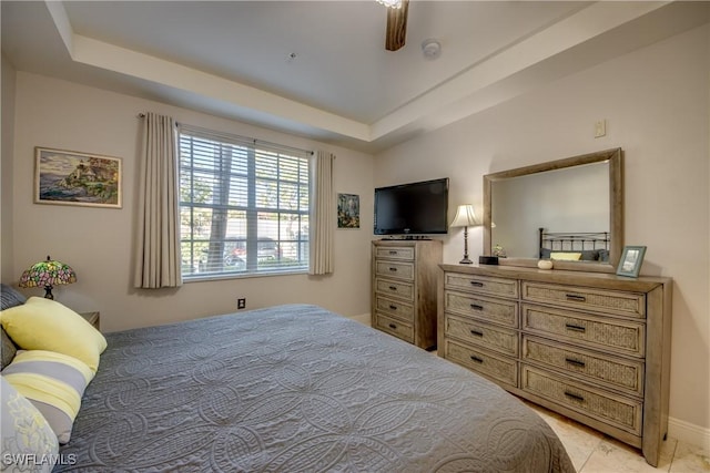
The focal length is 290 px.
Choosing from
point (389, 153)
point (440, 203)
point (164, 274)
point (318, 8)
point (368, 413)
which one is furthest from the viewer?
point (389, 153)

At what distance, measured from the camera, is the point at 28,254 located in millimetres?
2250

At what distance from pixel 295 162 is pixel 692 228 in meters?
3.53

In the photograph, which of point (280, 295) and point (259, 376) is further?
point (280, 295)

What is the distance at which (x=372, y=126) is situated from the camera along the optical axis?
3.72 meters

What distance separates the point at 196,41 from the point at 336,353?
2.47 metres

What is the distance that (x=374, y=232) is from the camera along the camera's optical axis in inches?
158

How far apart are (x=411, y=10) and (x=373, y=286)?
285 cm

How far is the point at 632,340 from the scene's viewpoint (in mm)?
1655

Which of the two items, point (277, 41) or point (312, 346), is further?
point (277, 41)

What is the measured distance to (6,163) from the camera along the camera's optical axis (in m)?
2.05

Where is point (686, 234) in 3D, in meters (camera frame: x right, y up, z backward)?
(2.05, 0.01, -1.78)

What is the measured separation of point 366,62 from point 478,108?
121 centimetres

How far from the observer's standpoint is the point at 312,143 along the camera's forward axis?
3740 millimetres

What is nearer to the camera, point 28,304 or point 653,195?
point 28,304

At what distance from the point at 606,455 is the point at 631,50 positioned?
261 cm

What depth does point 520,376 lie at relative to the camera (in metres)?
2.14

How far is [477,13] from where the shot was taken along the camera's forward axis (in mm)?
1912

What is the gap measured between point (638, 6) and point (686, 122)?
0.76m

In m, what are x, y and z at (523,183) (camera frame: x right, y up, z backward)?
(1.50, 0.48, -2.56)

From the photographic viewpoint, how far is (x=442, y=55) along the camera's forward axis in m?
2.33

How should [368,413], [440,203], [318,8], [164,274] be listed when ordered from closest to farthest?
1. [368,413]
2. [318,8]
3. [164,274]
4. [440,203]

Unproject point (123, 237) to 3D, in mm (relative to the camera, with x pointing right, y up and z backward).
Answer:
(-2096, -10, -2600)
